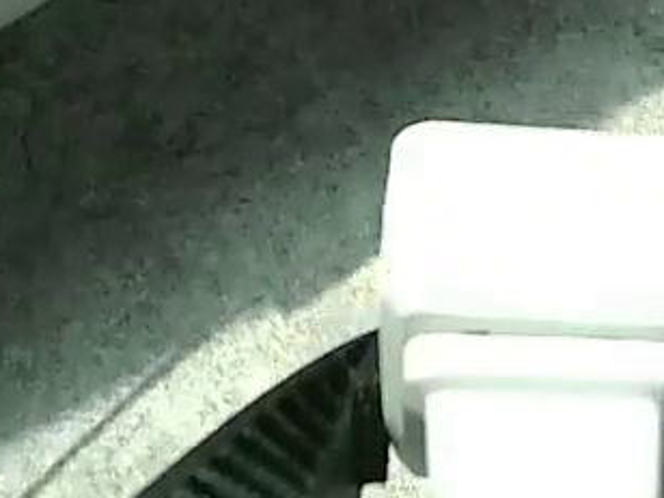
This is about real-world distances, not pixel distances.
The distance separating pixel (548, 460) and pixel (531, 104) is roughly 173 mm.
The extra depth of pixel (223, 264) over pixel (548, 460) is 177 mm.
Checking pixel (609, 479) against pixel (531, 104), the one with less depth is pixel (609, 479).
